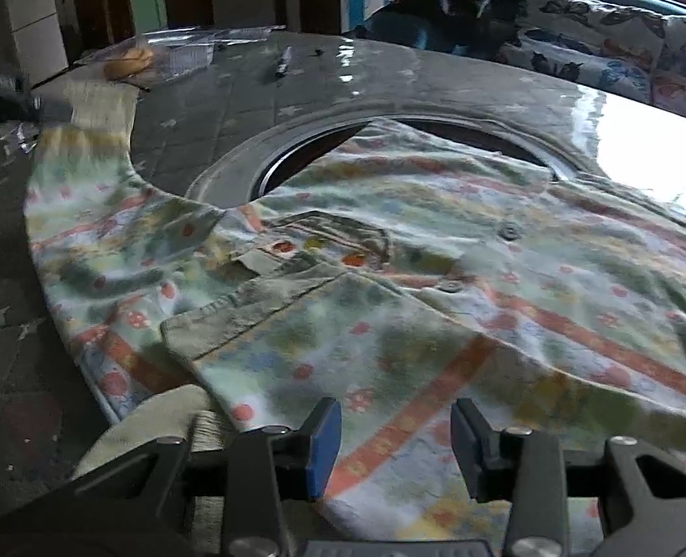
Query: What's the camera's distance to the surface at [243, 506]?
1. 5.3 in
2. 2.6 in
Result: 2. 2.6 in
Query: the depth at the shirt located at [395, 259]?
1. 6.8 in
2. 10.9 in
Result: 2. 10.9 in
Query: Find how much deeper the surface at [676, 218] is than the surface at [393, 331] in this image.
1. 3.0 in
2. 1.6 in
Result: 1. 3.0 in
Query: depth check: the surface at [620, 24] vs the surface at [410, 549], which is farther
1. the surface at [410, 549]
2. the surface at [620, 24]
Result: 2. the surface at [620, 24]
